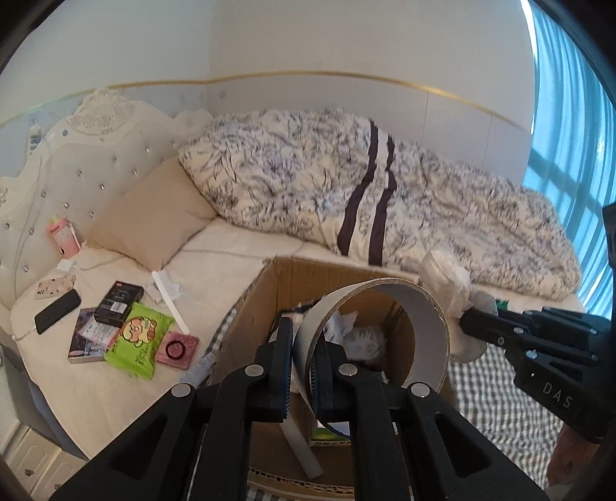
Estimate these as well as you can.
Operator: the depth at the spot at (x=412, y=249)?
Options: 1.008 m | 0.550 m
Robot: 0.550 m
Operator: What's farther from the viewpoint: the spot at (x=298, y=459) or the spot at (x=189, y=248)?
Options: the spot at (x=298, y=459) | the spot at (x=189, y=248)
Robot: the spot at (x=189, y=248)
Operator: Say which is nearer to the lens: the spot at (x=256, y=433) or the spot at (x=481, y=352).
Options: the spot at (x=256, y=433) | the spot at (x=481, y=352)
Robot: the spot at (x=481, y=352)
